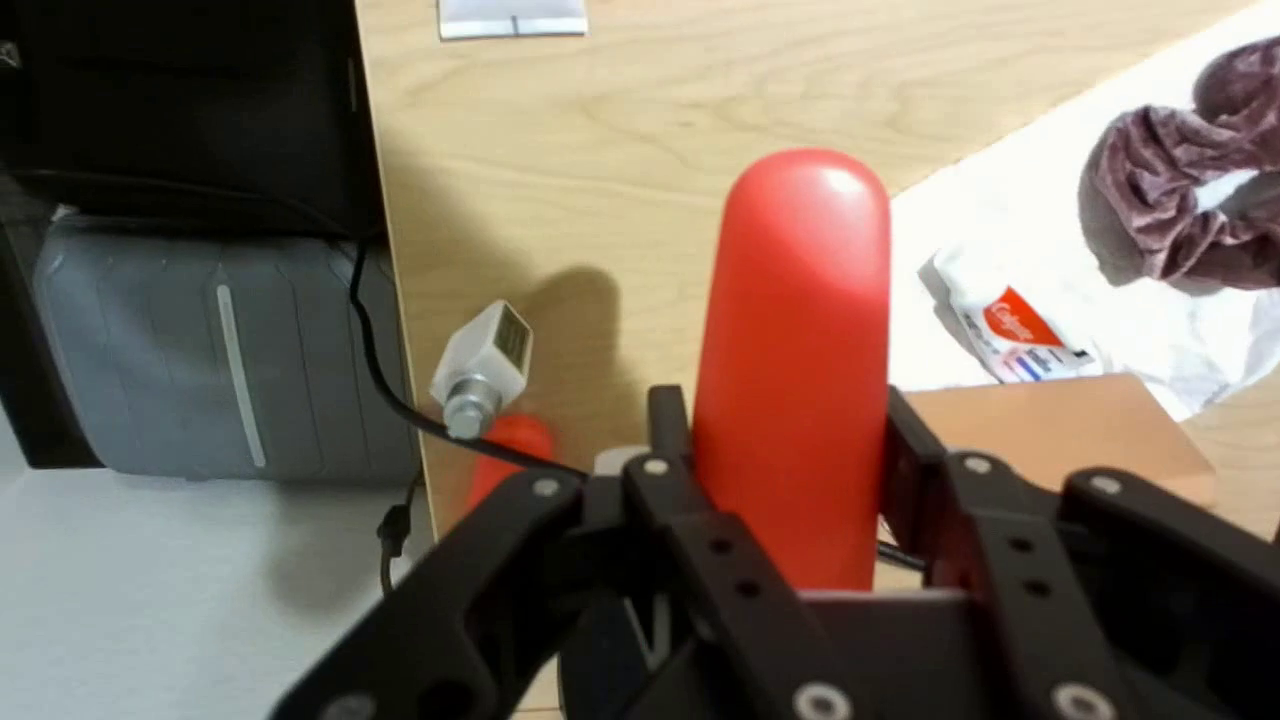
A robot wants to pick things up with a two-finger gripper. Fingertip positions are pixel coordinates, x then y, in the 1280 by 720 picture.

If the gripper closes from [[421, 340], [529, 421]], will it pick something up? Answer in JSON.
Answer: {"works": true}

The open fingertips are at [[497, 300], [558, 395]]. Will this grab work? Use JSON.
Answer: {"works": false, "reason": "slips"}

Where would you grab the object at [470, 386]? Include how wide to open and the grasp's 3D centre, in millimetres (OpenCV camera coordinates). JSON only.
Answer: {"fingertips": [[441, 333], [510, 421]], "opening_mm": 44, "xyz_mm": [-65, 6, 280]}

